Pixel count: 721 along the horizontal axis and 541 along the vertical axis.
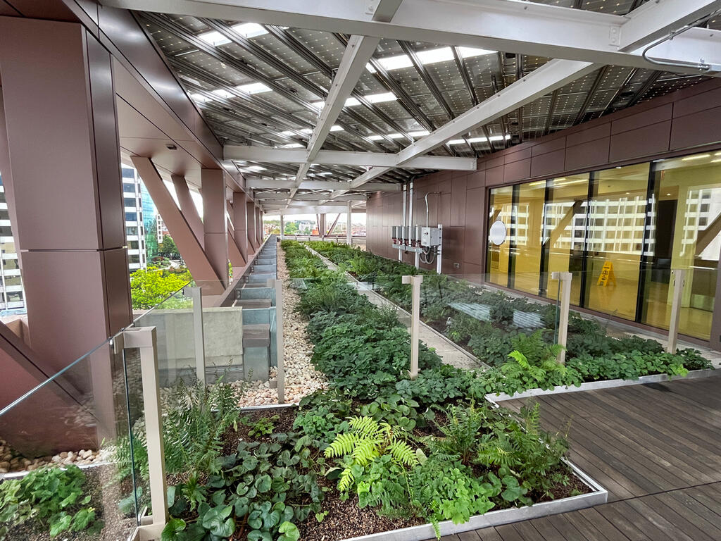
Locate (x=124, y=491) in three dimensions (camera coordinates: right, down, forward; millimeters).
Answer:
(-1166, 1093, 1769)

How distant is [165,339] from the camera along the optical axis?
246cm

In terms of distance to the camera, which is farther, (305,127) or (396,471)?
(305,127)

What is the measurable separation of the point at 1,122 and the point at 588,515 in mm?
4945

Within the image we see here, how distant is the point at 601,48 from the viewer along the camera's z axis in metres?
3.31

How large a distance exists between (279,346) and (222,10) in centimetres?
293

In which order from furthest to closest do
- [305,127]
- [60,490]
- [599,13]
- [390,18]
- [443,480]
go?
[305,127] → [599,13] → [390,18] → [443,480] → [60,490]

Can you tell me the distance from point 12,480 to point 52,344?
66.1 inches

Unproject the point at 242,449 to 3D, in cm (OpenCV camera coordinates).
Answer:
(-85, 129, 258)

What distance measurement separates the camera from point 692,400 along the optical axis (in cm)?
373

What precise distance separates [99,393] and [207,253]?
283 inches

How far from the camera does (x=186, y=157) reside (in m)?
7.10

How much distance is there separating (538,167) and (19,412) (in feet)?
30.0

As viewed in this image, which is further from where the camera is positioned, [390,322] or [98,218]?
[390,322]

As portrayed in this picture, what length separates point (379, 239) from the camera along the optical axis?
20484mm

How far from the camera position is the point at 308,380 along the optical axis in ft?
13.9

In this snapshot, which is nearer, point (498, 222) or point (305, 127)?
point (305, 127)

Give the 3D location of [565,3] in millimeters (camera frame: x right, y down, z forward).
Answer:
(1919, -2500, 3352)

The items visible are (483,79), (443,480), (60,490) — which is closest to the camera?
(60,490)

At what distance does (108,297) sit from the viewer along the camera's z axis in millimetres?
2598

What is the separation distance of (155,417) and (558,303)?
4.44 meters

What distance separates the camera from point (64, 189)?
7.95 ft

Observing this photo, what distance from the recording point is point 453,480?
2.21m
